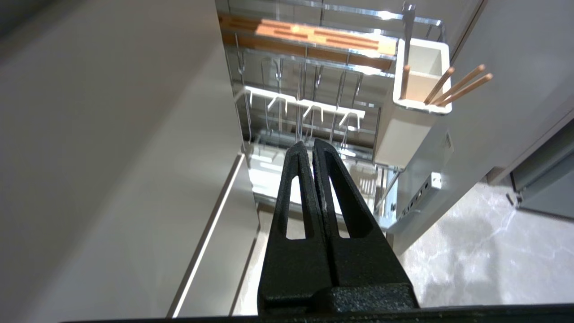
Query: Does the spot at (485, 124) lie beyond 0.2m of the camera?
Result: Yes.
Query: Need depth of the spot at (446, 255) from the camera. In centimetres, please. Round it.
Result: About 85cm.
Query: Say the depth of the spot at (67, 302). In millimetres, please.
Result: It's 199mm away.
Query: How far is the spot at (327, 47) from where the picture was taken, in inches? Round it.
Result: That's 19in.
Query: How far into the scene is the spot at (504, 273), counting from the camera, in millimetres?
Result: The camera is 824mm from the spot at (504, 273).
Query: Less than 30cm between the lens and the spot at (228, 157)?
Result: No.
